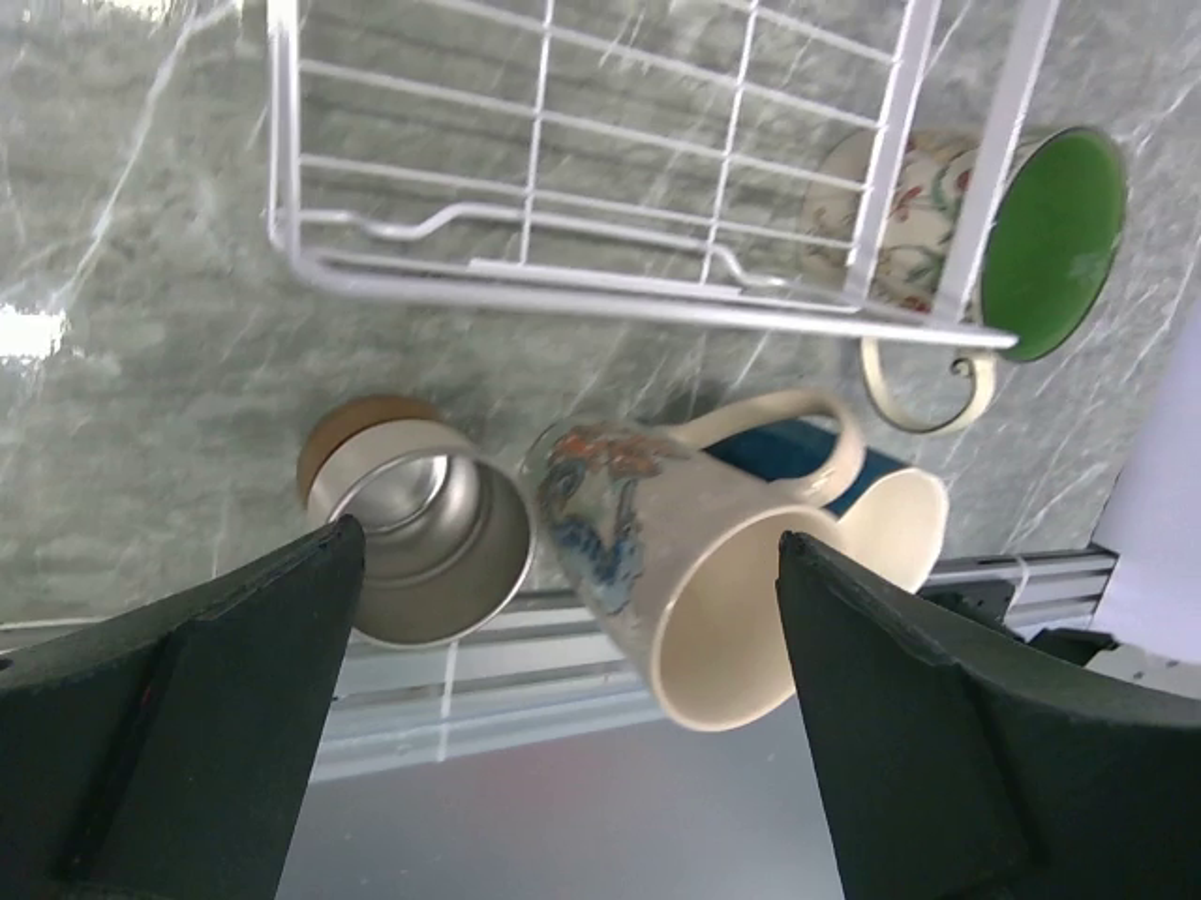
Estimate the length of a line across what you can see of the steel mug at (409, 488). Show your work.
True size ≈ 10.2 cm
Endpoints: (369, 396), (471, 630)
Apparent size = sqrt((471 - 369)^2 + (630 - 396)^2) = 255 px
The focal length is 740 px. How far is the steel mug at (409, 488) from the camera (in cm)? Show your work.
Distance from the camera = focal length * true size / apparent size = 740 * 10.2 / 255 = 29.6 cm
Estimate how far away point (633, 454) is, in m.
0.304
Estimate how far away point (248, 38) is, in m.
0.243
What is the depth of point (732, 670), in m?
0.294
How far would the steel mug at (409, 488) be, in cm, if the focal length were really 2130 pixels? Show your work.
Distance from the camera = focal length * true size / apparent size = 2130 * 10.2 / 255 = 85.2 cm
